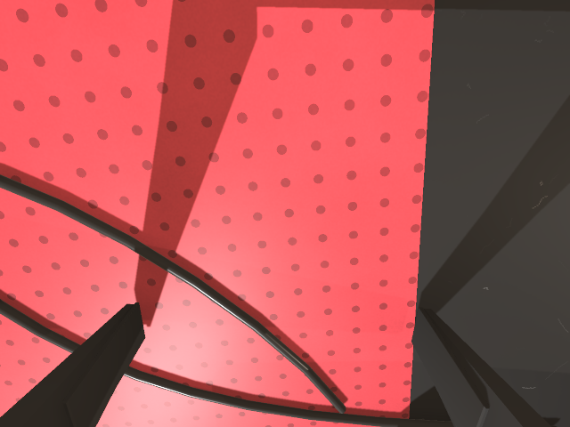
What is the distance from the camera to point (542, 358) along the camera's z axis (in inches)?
4.90

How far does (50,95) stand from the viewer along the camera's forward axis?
0.085m

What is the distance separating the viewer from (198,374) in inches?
4.92

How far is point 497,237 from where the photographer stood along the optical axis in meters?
0.103

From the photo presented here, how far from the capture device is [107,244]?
10.2 cm

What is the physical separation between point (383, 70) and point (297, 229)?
5.4cm

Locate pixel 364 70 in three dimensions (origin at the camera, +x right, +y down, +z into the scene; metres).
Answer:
(0.022, -0.040, 0.083)

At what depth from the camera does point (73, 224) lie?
9.9cm

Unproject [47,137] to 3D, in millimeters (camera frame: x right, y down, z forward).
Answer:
(-71, -23, 89)

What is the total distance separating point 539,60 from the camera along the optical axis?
0.083 metres

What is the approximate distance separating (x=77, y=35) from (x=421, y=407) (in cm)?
18.9

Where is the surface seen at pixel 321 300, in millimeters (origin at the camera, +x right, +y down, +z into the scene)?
(14, 33, 112)

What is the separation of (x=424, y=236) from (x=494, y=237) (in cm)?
2.5

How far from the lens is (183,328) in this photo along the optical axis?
0.116 m

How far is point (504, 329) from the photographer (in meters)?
0.118
